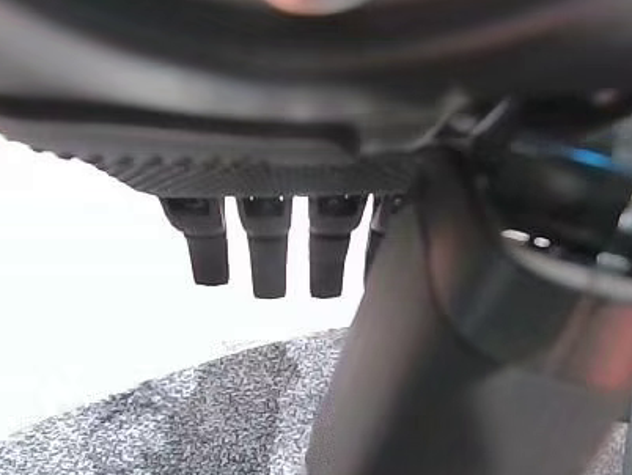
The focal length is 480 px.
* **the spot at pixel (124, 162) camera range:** 2.7 inches
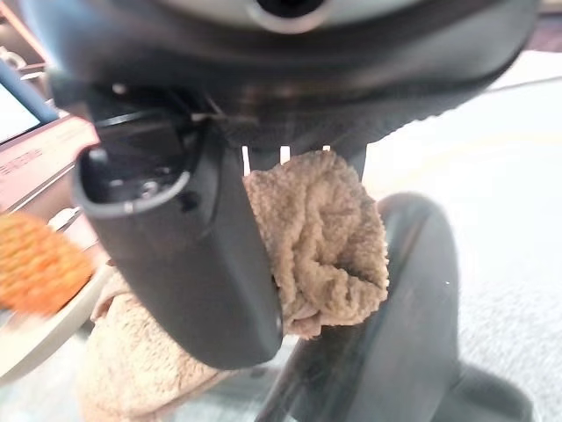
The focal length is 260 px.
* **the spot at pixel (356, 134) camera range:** 2.9 inches
